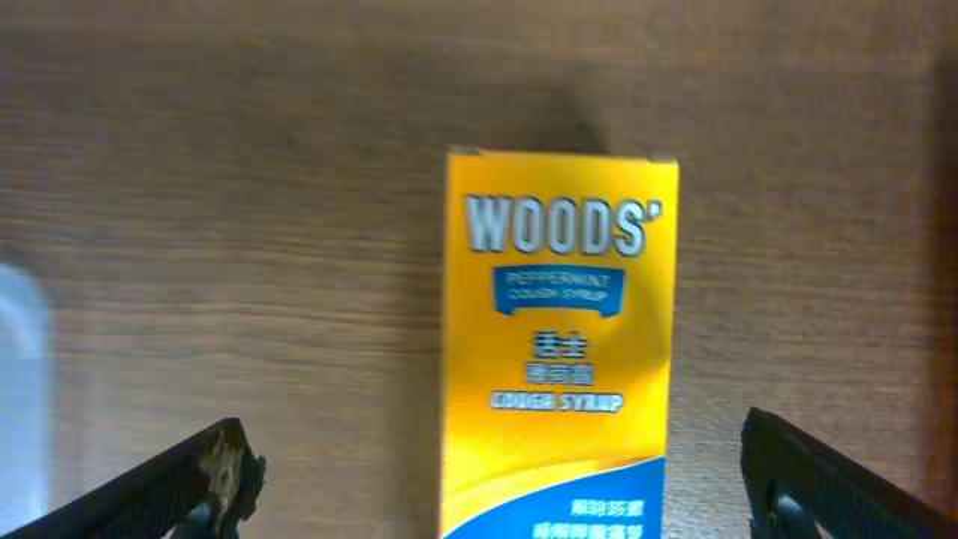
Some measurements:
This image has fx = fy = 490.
The white bottle at (24, 307) lies to the gripper's left.
The approach-axis offset between the TCP and the white bottle at (24, 307) is 6 cm.
